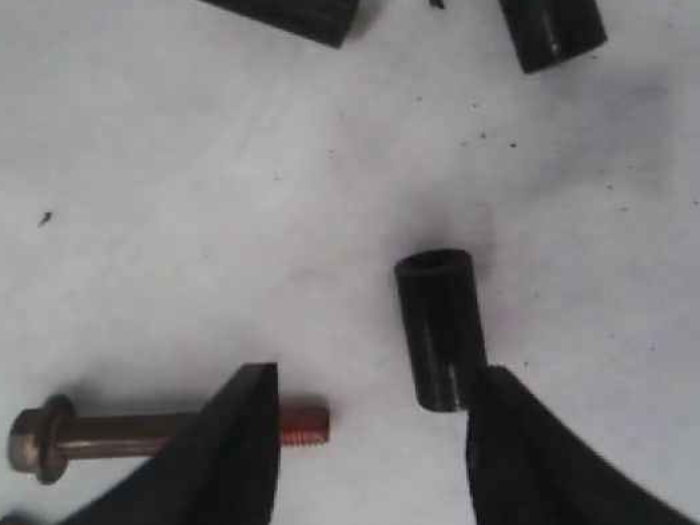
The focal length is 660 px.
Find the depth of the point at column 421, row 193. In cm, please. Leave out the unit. 15.8
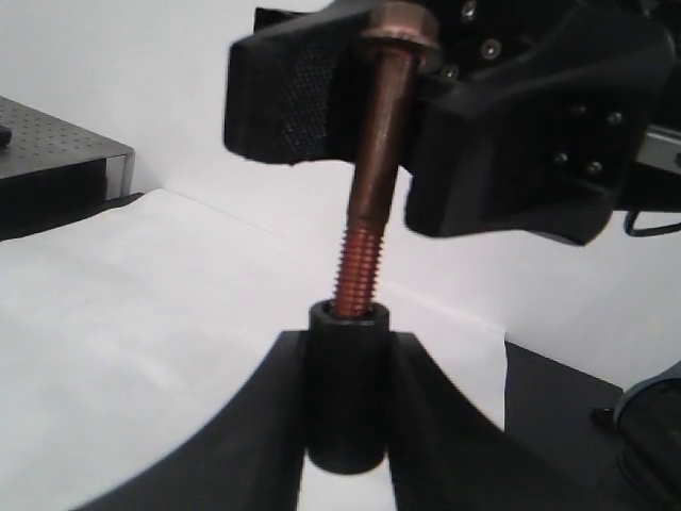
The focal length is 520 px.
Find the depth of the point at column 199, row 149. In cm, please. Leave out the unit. 74.8
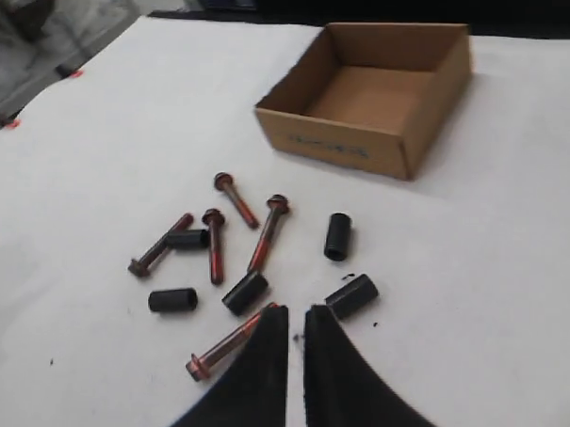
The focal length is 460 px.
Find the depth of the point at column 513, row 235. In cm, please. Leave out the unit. 31.0
